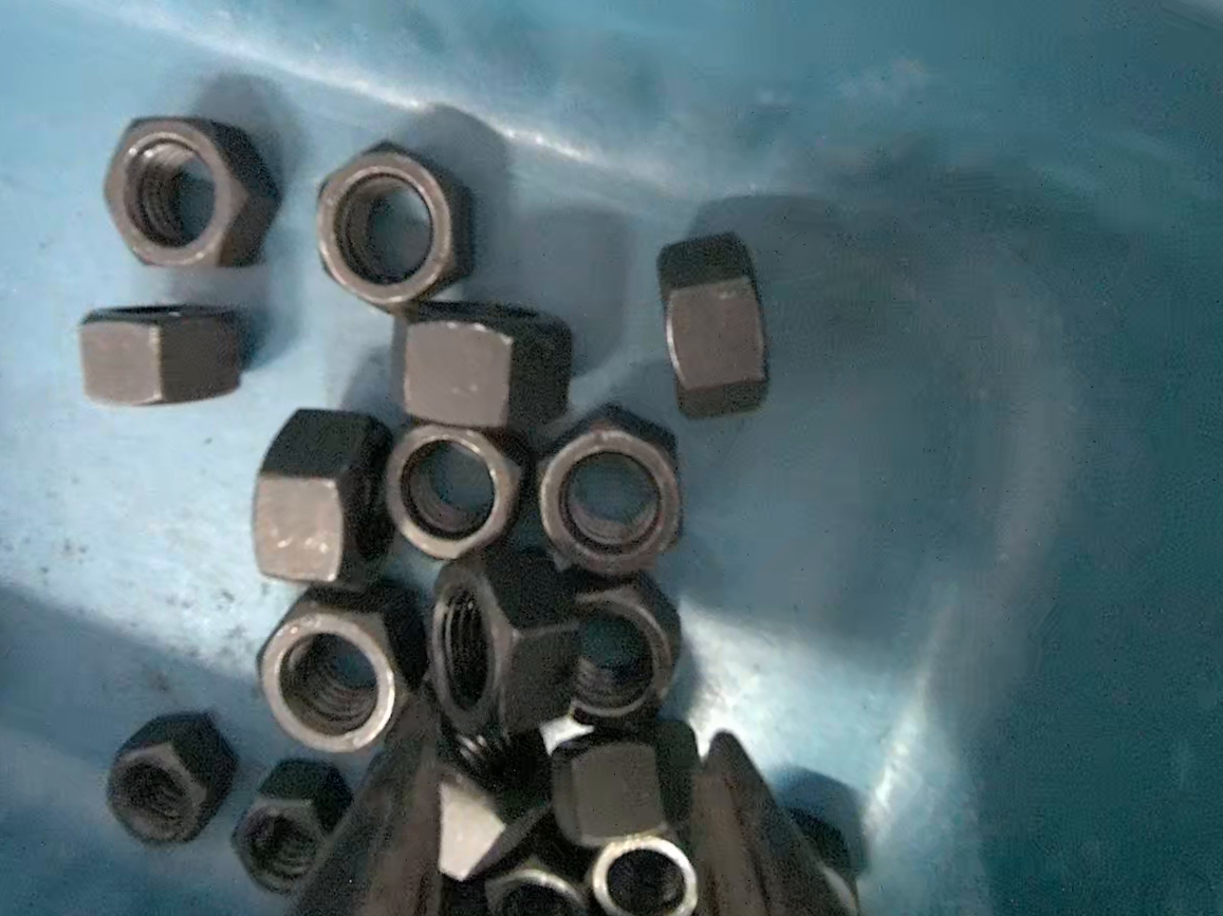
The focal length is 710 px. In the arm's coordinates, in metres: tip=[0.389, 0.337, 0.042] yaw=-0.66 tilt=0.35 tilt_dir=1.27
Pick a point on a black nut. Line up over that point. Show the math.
Black nut: at (177, 765)
Where the gripper would land: (568, 728)
Gap right in the picture: about -0.068 m
Gap up in the picture: about -0.015 m
Picture right, in the arm's axes = (cos(yaw), sin(yaw)) = (cos(-0.66), sin(-0.66)) = (0.790, -0.613)
Picture up, in the arm's axes = (-sin(yaw), cos(yaw)) = (0.613, 0.790)
Move = gap right * picture right + gap up * picture up = -0.068 * (0.790, -0.613) + (-0.015) * (0.613, 0.790) = (-0.063, 0.030) m
Target = tip + move = (0.389, 0.337) + (-0.063, 0.030) = (0.326, 0.367) m
Length of the move = sqrt((-0.063)^2 + 0.030^2) = 0.070 m
Lined up to begin with (within 0.02 m)? 0.070 >= 0.02, so no
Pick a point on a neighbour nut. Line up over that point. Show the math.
Neighbour nut: at (190, 197)
Where the gripper would land: (568, 728)
Gap right in the picture: about -0.061 m
Gap up in the picture: about 0.074 m
Picture right, in the arm's axes = (cos(yaw), sin(yaw)) = (cos(-0.66), sin(-0.66)) = (0.790, -0.613)
Picture up, in the arm's axes = (-sin(yaw), cos(yaw)) = (0.613, 0.790)
Move = gap right * picture right + gap up * picture up = -0.061 * (0.790, -0.613) + 0.074 * (0.613, 0.790) = (-0.003, 0.096) m
Target = tip + move = (0.389, 0.337) + (-0.003, 0.096) = (0.386, 0.433) m
Length of the move = sqrt((-0.003)^2 + 0.096^2) = 0.096 m
Lined up to begin with (within 0.02 m)? 0.096 >= 0.02, so no
